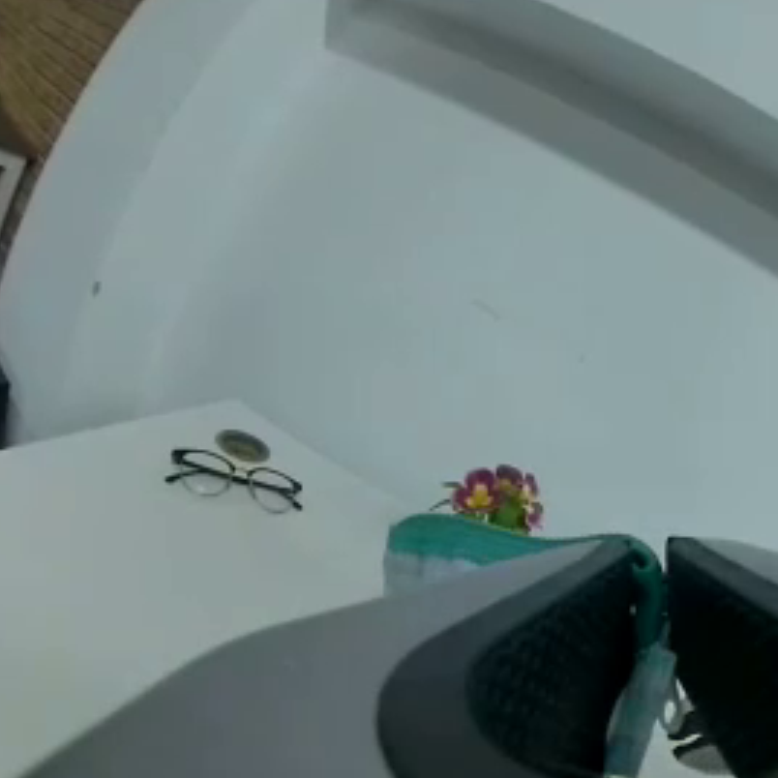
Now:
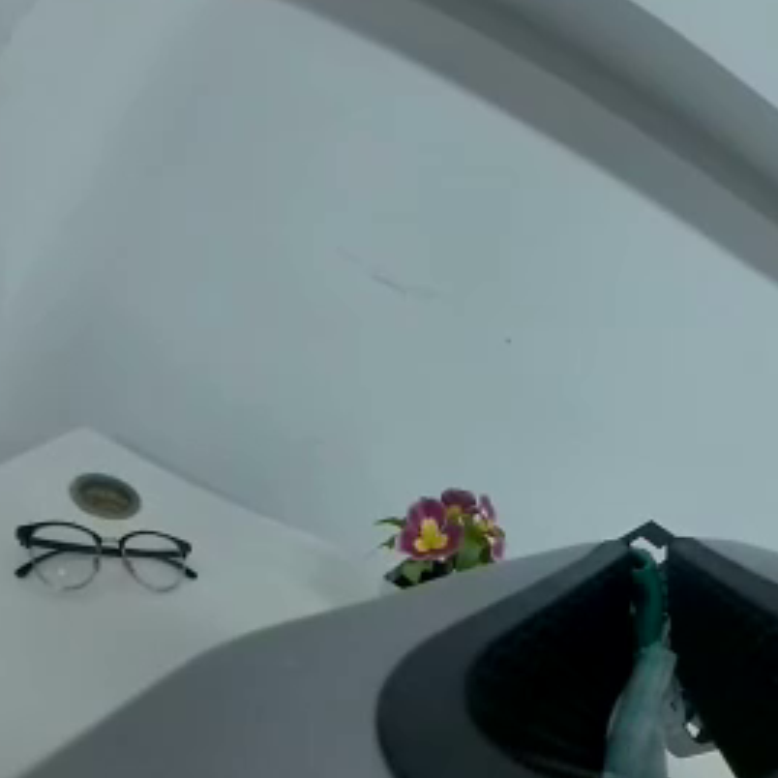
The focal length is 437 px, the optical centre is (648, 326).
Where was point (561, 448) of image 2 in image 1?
[621, 456]
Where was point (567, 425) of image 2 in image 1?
[628, 436]
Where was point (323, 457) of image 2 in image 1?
[422, 444]
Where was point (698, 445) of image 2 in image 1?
[753, 466]
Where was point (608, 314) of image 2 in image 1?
[669, 339]
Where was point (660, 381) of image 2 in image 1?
[717, 403]
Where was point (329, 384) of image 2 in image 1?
[432, 386]
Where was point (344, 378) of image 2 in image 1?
[444, 382]
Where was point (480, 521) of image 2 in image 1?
[523, 492]
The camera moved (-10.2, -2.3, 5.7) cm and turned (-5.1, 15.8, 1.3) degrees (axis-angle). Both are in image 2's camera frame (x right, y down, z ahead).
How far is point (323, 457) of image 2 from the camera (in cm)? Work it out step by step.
In image 1: (422, 444)
Lens distortion: too large to triangulate
Depth ~ 48.6 cm
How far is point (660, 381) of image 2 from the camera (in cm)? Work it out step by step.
In image 1: (717, 403)
Lens distortion: small
Corrected for the turn = (717, 403) rotated by (5.1, -15.8, -1.3) degrees = (597, 363)
Disparity in x = 597 - 660 = -63 px
Pixels from centre = 597 - 648 = -51 px
Depth = (focal length * move right - pixels from centre * move ahead) / disparity = (437 * (-10.2) - (-51) * 5.7) / (-63) = (-4457.4 - (-290.7)) / (-63) = -4166.7 / (-63) = 66.1 cm
